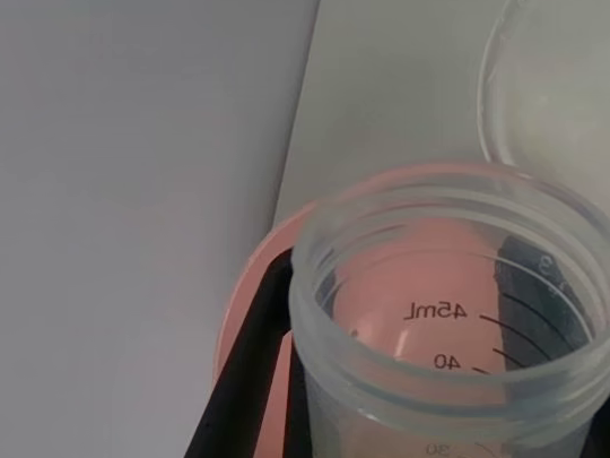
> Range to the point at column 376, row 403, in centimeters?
7.6 centimeters
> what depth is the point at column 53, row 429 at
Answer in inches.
12.7 inches
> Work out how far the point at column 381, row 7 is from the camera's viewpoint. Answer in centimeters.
35.5 centimeters
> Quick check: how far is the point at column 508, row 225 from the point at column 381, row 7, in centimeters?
26.7 centimeters
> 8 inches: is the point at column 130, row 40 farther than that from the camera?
yep
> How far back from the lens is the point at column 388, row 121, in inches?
13.6 inches
